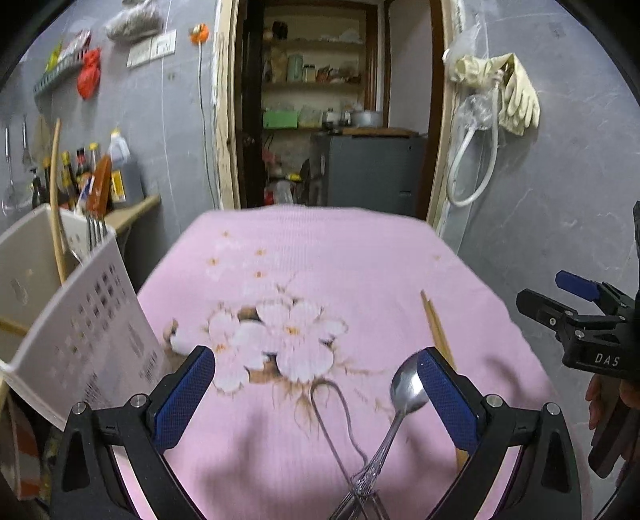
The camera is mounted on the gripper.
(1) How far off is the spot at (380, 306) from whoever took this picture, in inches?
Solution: Approx. 10.5 inches
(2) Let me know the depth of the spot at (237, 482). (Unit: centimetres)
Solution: Approx. 11.8 centimetres
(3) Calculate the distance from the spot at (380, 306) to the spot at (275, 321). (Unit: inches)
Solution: Approx. 4.5 inches
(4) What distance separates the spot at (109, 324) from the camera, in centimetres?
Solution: Approx. 10.5 centimetres
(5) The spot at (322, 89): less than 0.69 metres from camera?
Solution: No
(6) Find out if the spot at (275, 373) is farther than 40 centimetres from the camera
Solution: No
